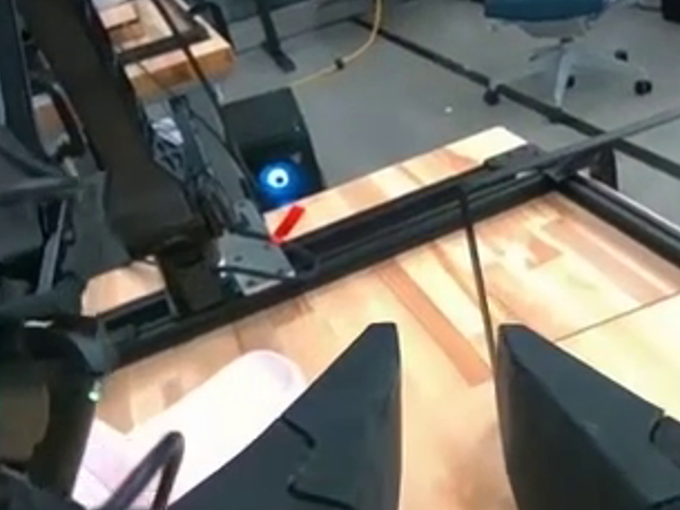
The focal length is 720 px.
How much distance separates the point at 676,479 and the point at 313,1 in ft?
16.082

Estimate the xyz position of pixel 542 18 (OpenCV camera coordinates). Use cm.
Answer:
(77.7, -90.6, 269.5)

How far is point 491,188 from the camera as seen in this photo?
2.418 feet

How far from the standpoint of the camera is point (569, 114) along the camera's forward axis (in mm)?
2814

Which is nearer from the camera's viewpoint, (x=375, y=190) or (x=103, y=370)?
(x=103, y=370)

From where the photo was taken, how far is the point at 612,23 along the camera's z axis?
353.5 cm

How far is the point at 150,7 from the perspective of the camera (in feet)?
6.702

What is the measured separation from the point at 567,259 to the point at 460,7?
407.4cm

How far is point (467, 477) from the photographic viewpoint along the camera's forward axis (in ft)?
1.518

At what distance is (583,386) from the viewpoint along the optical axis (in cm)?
8.1

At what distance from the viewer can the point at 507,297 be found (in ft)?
1.986

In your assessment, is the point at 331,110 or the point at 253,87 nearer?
the point at 331,110

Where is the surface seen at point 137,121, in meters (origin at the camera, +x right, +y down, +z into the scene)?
(-0.149, -0.099, 0.546)

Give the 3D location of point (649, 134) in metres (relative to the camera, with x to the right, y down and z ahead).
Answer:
(1.116, -0.434, 2.520)

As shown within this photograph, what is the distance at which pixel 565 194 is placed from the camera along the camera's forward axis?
71.8 cm

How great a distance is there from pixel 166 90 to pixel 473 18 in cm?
297.7

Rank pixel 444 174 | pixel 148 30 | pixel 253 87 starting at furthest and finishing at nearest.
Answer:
pixel 253 87, pixel 148 30, pixel 444 174

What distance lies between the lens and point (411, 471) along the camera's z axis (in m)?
0.479

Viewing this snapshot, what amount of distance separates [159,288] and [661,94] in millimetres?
2589

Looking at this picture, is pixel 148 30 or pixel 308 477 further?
pixel 148 30

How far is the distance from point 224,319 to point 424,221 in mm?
214

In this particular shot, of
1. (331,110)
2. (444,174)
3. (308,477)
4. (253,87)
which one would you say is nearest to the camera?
(308,477)

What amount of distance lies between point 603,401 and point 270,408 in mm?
466
